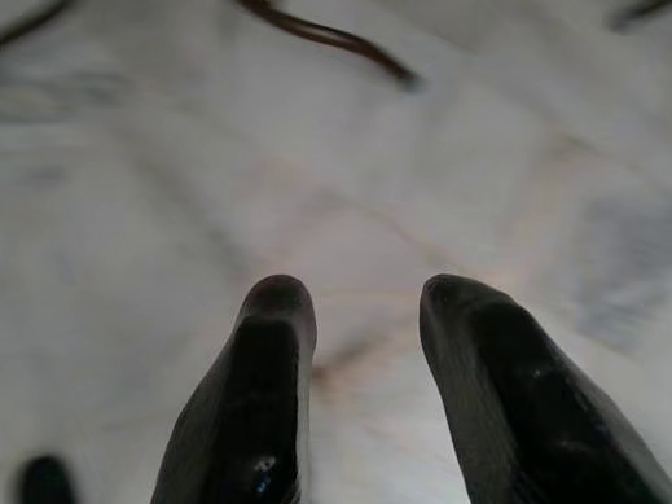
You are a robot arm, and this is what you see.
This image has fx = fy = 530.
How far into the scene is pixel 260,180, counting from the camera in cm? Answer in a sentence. From the viewpoint of this photo, pixel 260,180 is 77.2 centimetres away.
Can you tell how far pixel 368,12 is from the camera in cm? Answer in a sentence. The distance between the camera and pixel 368,12 comes out to 83.6 centimetres.
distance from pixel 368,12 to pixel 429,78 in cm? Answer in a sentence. A string stretched from pixel 368,12 to pixel 429,78 would measure 14.8 centimetres.
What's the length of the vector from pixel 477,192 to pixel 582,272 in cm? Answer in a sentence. distance from pixel 477,192 to pixel 582,272 is roughly 19.0 centimetres
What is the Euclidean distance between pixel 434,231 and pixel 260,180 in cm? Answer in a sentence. As the crow flies, pixel 434,231 to pixel 260,180 is 26.5 centimetres.
